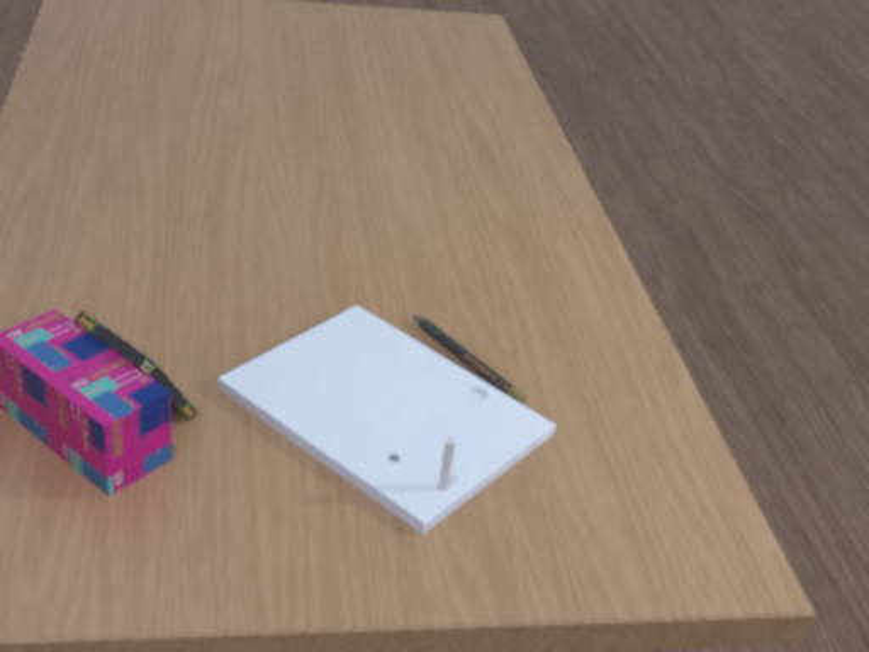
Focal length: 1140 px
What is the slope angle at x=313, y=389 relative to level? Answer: 0°.
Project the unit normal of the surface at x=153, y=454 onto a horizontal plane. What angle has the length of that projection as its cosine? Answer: 0°.
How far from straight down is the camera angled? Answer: 55°.
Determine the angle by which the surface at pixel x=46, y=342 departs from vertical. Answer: 90°.
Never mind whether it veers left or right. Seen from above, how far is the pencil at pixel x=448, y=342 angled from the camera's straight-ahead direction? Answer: 45°.
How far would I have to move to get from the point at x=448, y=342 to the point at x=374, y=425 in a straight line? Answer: 12 cm.
